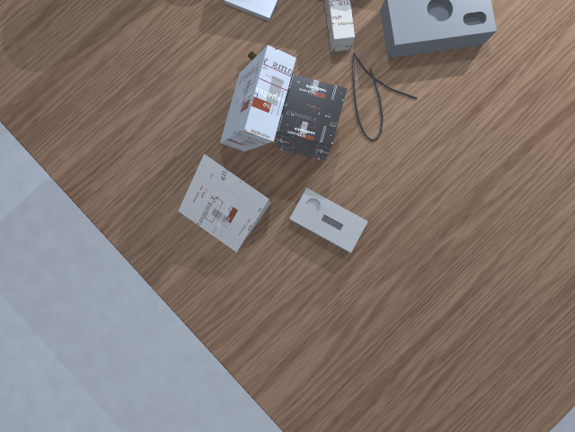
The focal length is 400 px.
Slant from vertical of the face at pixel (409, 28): 90°
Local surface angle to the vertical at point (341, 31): 90°
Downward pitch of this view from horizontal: 86°
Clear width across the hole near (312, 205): 0.024 meters
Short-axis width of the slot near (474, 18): 0.020 meters
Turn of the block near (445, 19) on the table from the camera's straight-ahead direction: 81°
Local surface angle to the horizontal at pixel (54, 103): 0°
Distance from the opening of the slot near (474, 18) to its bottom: 0.015 meters
